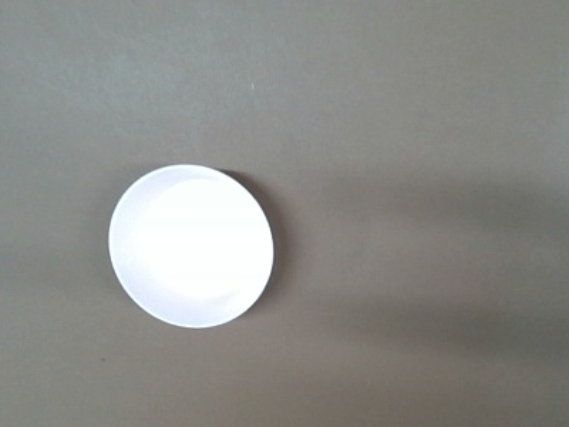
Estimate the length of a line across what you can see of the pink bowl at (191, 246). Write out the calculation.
Real size ≈ 12.2 cm
Edges: (131, 186), (250, 305)
Size in the image = √((250 − 131)² + (305 − 186)²) = 168 px
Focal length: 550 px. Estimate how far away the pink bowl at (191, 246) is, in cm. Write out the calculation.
Distance from the camera = focal length × real size / size in the image = 550 × 12.2 / 168 = 39.9 cm
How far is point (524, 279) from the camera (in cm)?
44.7
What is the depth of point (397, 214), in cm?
43.5
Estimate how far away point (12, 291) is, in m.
0.46
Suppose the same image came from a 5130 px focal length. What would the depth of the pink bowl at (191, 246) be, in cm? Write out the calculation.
Distance from the camera = focal length × real size / size in the image = 5130 × 12.2 / 168 = 372.5 cm
